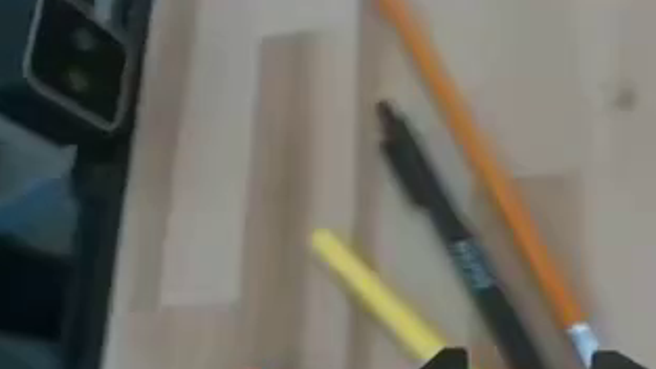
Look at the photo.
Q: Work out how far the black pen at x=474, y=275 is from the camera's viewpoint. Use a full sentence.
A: The black pen at x=474, y=275 has a depth from the camera of 21.5 cm.
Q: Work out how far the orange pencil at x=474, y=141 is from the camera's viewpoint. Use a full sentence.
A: The orange pencil at x=474, y=141 has a depth from the camera of 23.9 cm.
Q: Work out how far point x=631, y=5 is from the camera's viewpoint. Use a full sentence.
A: Point x=631, y=5 has a depth from the camera of 23.7 cm.
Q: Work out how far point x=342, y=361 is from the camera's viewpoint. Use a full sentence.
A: Point x=342, y=361 has a depth from the camera of 23.0 cm.
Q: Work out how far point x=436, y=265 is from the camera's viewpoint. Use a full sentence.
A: Point x=436, y=265 has a depth from the camera of 23.0 cm.
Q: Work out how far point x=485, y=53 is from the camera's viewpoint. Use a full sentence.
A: Point x=485, y=53 has a depth from the camera of 25.4 cm.
